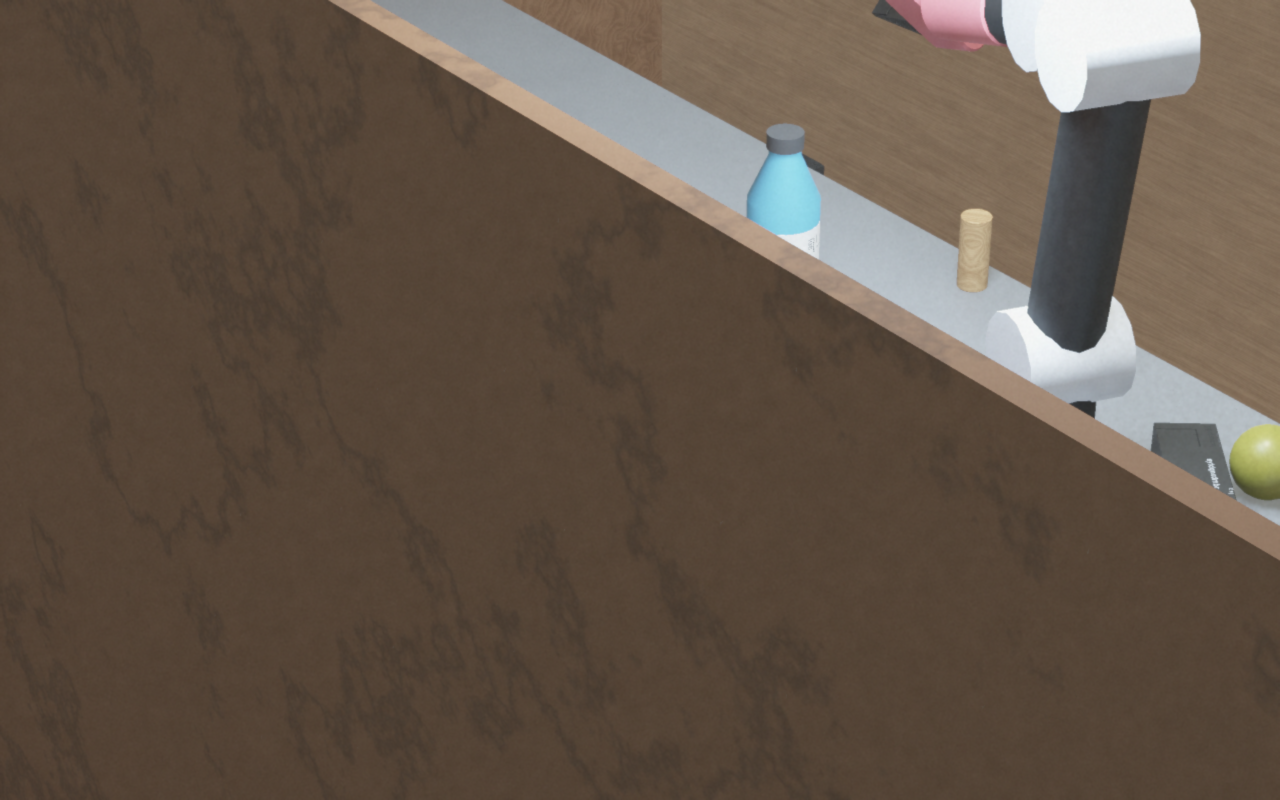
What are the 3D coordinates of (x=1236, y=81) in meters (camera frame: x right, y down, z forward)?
(1.052, -0.561, 4.874)

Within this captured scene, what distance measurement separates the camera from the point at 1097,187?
1885 millimetres

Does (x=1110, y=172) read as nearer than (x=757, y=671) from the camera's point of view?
No

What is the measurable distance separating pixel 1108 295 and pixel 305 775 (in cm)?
70.1

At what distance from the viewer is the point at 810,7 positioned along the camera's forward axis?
516.2 centimetres

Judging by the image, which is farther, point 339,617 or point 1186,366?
point 1186,366

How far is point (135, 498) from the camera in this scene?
2.20m

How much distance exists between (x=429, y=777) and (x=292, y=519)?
0.21m

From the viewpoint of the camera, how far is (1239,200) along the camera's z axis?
4.48 metres

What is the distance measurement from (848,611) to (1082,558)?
0.20 m

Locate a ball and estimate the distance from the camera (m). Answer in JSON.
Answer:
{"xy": [1257, 462], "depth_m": 2.036}

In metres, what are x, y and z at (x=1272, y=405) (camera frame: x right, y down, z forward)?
(0.899, 0.008, 3.929)

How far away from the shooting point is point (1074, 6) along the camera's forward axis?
5.938 ft

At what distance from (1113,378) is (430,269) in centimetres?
56.5

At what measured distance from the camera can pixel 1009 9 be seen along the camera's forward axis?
2.06 m

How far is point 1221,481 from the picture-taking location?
2017 mm

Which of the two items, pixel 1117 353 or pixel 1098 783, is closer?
pixel 1098 783

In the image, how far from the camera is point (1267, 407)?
392.5cm
